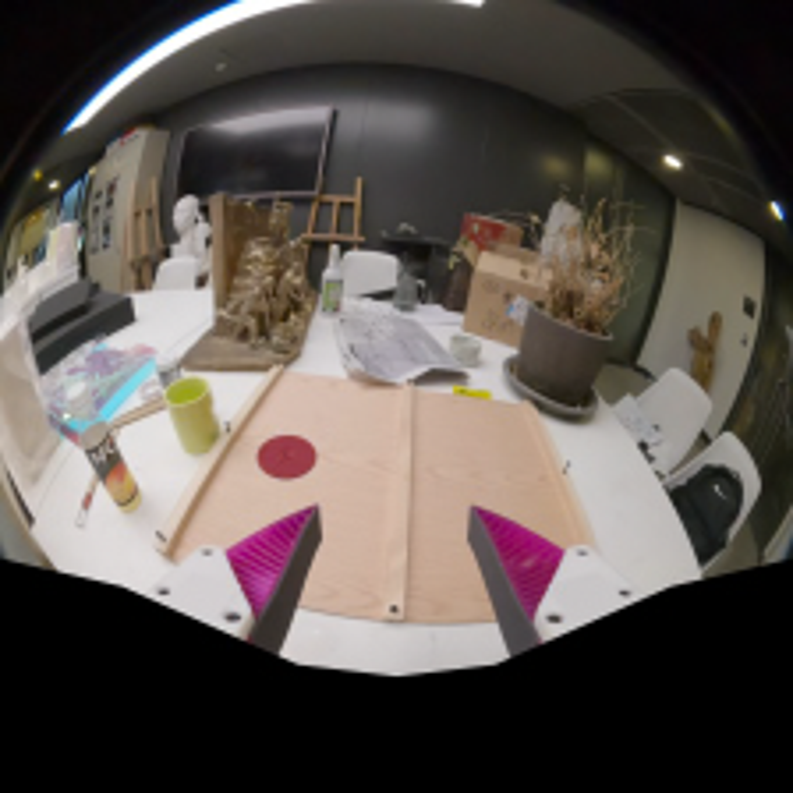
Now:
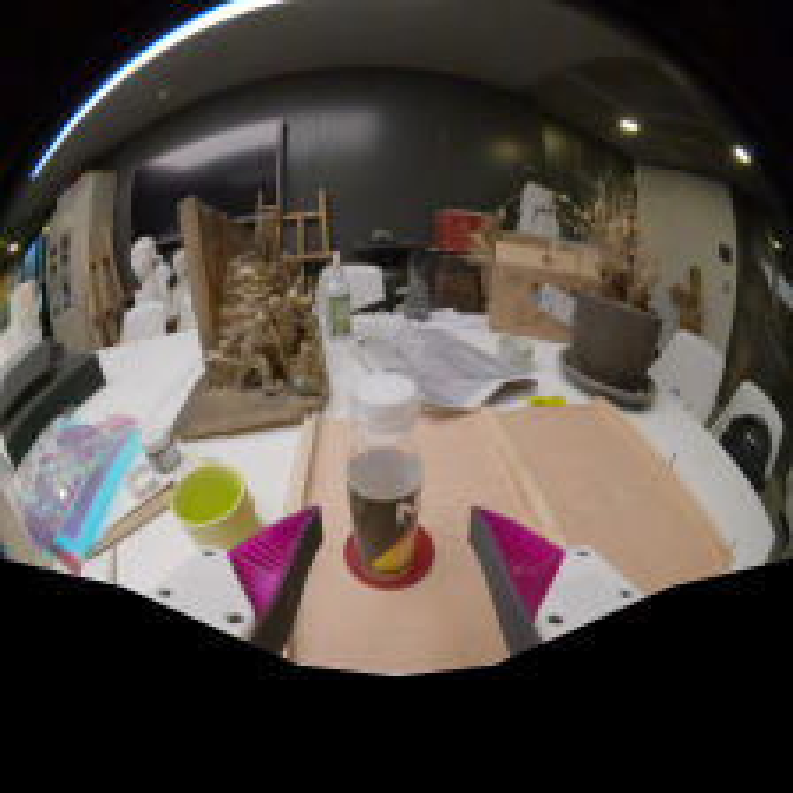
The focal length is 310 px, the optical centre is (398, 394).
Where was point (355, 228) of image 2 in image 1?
[390, 217]
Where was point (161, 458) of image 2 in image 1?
[166, 377]
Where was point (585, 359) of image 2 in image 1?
[523, 365]
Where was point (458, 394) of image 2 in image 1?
[393, 371]
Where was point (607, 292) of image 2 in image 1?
[557, 309]
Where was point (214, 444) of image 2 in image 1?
[207, 374]
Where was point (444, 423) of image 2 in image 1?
[371, 389]
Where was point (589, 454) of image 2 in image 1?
[482, 440]
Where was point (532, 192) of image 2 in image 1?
[560, 210]
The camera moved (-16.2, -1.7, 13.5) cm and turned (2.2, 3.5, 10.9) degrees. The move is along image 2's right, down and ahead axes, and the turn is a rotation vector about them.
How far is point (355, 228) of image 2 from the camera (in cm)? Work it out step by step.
Match in image 1: (390, 217)
Lens distortion: too large to triangulate
Estimated depth ~ 209.9 cm
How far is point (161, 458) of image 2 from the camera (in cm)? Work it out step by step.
Match in image 1: (166, 377)
Lens distortion: too large to triangulate
Estimated depth ~ 33.8 cm
